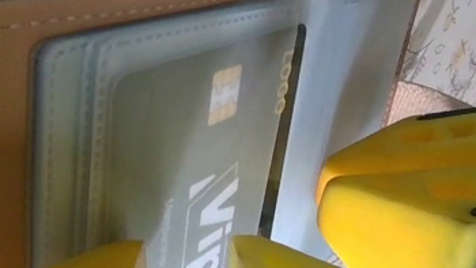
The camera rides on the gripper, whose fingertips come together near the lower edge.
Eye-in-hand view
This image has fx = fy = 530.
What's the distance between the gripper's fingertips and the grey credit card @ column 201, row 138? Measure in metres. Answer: ~0.023 m
